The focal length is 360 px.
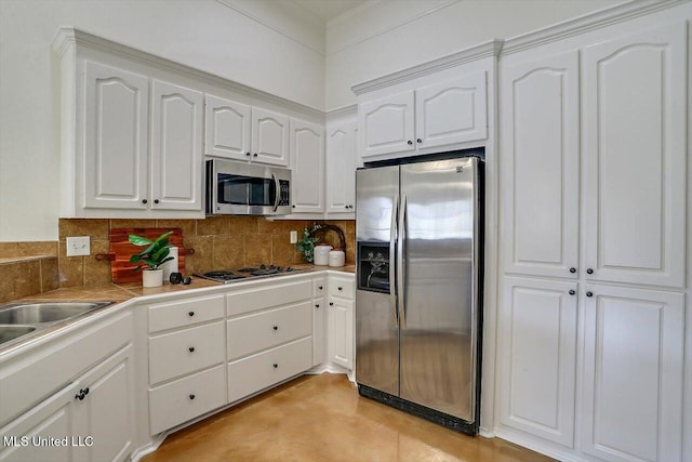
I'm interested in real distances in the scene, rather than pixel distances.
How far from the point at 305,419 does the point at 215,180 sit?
68.6 inches

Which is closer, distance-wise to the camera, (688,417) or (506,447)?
(688,417)

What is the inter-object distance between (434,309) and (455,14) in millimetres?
2326

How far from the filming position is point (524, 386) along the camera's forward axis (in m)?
2.12

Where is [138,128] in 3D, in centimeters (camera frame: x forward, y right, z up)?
(223, -128, 63)

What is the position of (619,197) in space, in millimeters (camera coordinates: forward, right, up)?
(1816, 1374, 169)

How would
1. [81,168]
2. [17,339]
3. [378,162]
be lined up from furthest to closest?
[378,162] → [81,168] → [17,339]

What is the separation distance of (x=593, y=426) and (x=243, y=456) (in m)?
1.89

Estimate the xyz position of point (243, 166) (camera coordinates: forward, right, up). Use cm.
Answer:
(274, -77, 49)

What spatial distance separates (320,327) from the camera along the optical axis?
306cm

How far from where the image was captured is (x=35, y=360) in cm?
124

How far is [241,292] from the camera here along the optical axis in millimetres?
2475

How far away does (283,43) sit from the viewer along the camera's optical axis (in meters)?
3.43

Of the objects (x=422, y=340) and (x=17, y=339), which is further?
(x=422, y=340)

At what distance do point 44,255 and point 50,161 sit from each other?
56 cm

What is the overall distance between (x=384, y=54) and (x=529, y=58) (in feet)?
5.19

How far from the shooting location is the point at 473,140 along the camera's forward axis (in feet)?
7.39

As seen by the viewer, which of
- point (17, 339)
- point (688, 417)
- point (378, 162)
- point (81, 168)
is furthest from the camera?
point (378, 162)

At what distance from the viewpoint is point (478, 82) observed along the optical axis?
2221 mm

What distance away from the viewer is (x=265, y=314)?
8.66 ft

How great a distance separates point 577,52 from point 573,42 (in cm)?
6

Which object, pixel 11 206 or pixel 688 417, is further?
pixel 11 206

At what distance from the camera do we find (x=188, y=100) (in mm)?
2457
